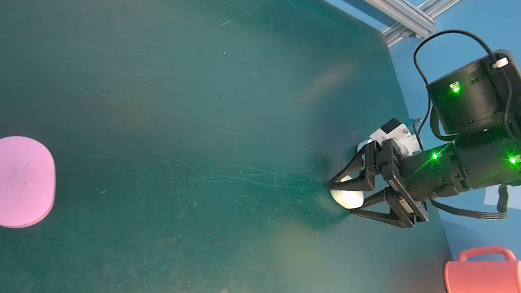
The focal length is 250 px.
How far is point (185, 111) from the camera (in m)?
0.280
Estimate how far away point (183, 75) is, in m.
0.289
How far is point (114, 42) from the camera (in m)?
0.253
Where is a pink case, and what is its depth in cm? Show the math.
Pixel: (15, 182)
Edge pixels: (14, 228), (18, 136)
Span in pixels = √((18 - 14)² + (228 - 136)²) = 92 px
Actual span ≈ 5.9 cm
Distance = focal length × actual span / span in pixels = 250 × 5.9 / 92 = 16.0 cm
